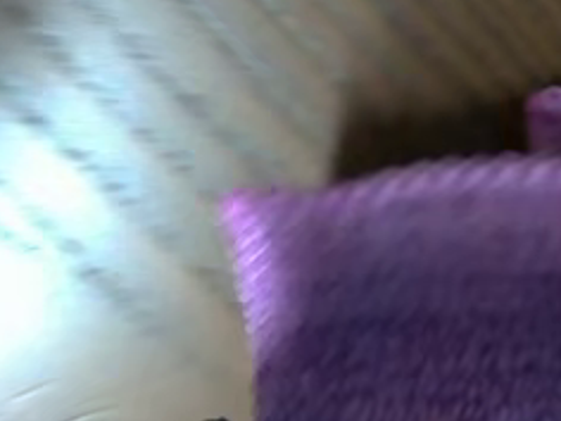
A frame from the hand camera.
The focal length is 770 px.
<question>what is distance of the point at x=146, y=234 to the camera
(Unit: metres) Reply in plain English.</question>
<answer>Its depth is about 0.11 m.</answer>
<question>distance camera the point at x=231, y=172
(Unit: metres) Reply in plain English.</question>
<answer>The depth is 0.11 m.</answer>
<question>What distance is the point at x=372, y=224 from the camera at (metres)? Reply in plain English.</question>
<answer>Approximately 0.10 m.</answer>
<question>how far away is the point at x=557, y=258 from the camera in this shot
(Unit: metres) Reply in plain English.</question>
<answer>Somewhere near 0.09 m.</answer>
